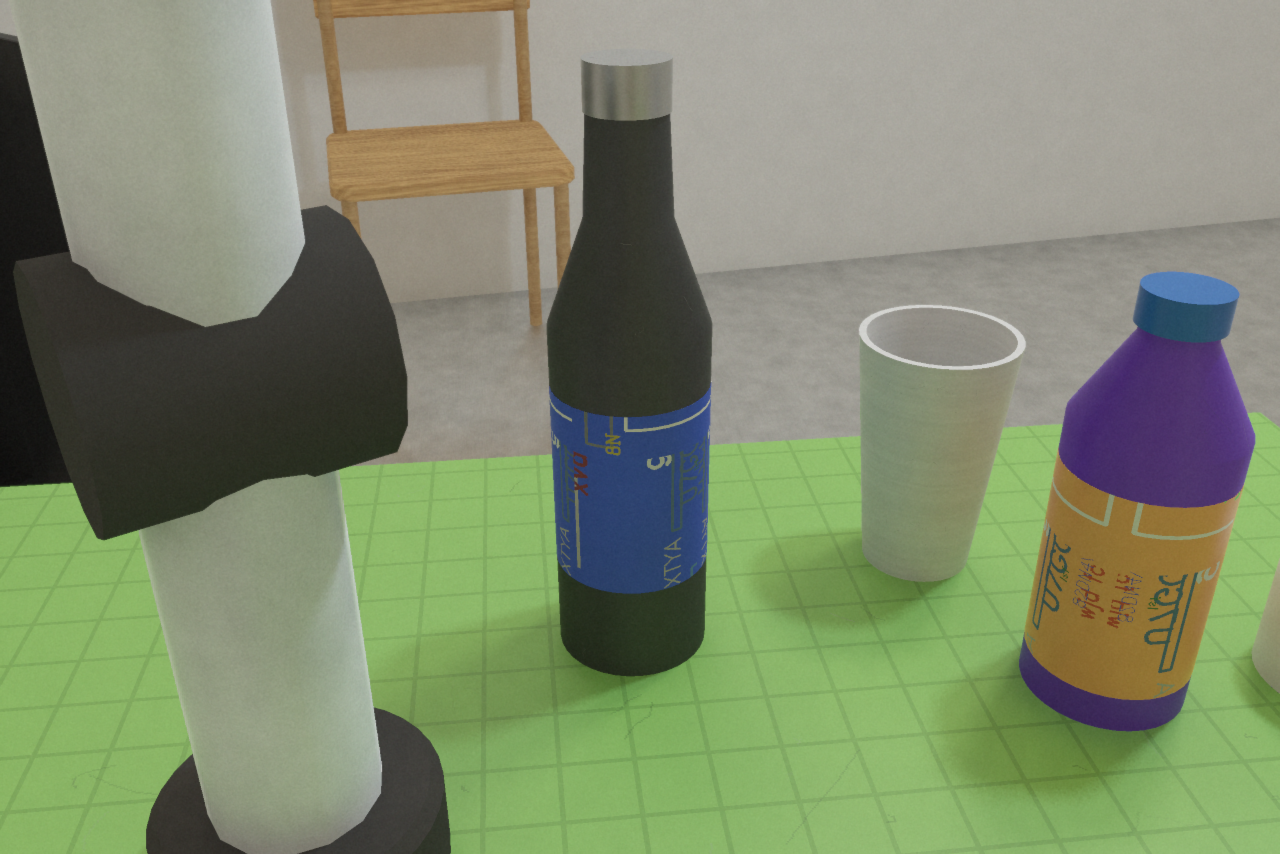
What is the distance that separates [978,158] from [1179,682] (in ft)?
9.069

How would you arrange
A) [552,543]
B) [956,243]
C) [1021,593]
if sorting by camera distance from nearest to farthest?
[1021,593] < [552,543] < [956,243]

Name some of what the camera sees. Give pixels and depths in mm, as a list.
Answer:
- bottle (1140, 513): 389 mm

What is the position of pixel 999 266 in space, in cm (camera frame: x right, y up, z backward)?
(91.8, 41.0, -297.3)

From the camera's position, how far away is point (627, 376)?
39.8cm

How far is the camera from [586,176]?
38.9 centimetres

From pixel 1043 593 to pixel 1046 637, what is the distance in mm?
17

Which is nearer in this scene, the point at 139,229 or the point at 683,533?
the point at 139,229

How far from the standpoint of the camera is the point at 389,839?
342 millimetres

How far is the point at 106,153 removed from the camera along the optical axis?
24.1cm

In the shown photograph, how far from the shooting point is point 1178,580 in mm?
398

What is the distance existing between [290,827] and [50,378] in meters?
0.144

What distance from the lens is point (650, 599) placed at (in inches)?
17.42

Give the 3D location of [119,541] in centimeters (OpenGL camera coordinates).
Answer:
(-24.4, -5.4, -54.6)

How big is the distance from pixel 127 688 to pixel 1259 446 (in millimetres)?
564

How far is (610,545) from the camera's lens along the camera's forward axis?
43.1 centimetres

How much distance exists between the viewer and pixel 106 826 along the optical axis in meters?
0.392

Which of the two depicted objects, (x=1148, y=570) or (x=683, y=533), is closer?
(x=1148, y=570)
